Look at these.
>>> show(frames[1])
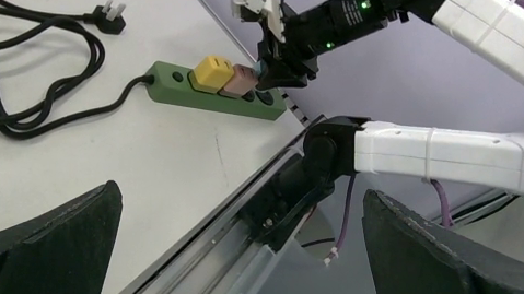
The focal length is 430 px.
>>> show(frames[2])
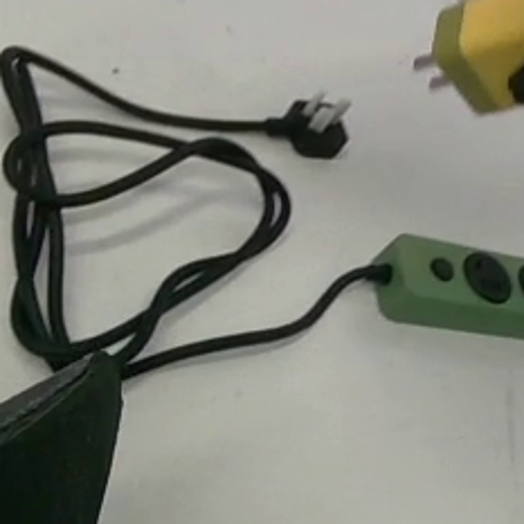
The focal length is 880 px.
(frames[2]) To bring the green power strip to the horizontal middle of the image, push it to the left.
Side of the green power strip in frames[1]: left.
